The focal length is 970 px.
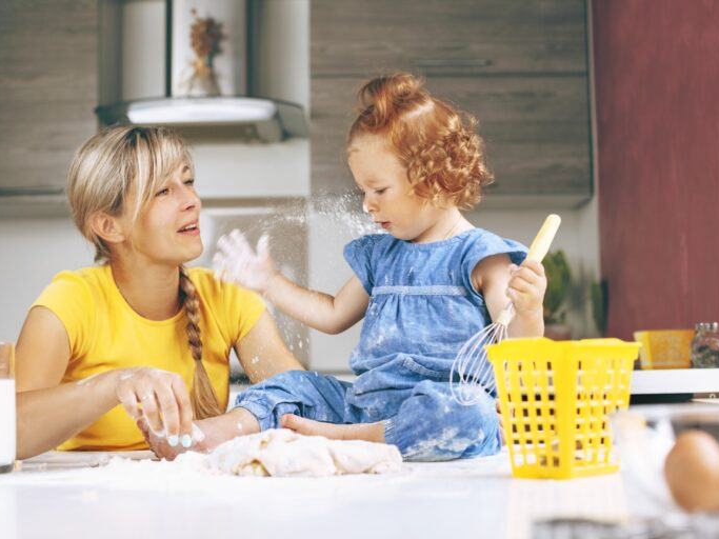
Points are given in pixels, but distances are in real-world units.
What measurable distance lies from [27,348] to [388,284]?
1.83ft

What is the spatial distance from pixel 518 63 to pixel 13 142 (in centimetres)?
179

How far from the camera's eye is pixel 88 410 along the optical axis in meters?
1.28

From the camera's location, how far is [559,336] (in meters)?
3.28

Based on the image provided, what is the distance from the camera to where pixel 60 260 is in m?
3.66

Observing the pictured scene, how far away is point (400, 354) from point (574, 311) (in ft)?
7.42

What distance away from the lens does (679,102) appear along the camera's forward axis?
2.61 meters

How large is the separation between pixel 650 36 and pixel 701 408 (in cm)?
245

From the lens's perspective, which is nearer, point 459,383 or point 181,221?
point 459,383

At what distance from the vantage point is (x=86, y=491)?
0.87 metres

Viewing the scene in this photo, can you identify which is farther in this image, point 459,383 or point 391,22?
point 391,22

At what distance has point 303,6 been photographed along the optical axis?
370 centimetres

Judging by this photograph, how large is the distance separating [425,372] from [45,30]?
2.58 m

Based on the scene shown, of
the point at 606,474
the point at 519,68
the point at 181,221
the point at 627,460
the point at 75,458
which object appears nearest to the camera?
the point at 627,460

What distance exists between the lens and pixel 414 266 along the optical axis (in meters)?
1.49

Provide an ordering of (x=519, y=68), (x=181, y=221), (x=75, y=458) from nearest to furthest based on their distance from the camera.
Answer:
(x=75, y=458)
(x=181, y=221)
(x=519, y=68)

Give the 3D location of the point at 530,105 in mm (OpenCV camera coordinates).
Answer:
(591, -568, 3368)

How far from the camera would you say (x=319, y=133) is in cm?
336

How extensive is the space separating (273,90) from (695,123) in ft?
5.66

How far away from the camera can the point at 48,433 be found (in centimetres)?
129

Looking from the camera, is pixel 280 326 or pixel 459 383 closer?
pixel 459 383

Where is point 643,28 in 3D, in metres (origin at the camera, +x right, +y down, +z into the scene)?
(0.85, -0.72, 2.90)

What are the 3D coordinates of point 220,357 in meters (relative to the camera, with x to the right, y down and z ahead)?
(-0.24, 0.15, 1.69)
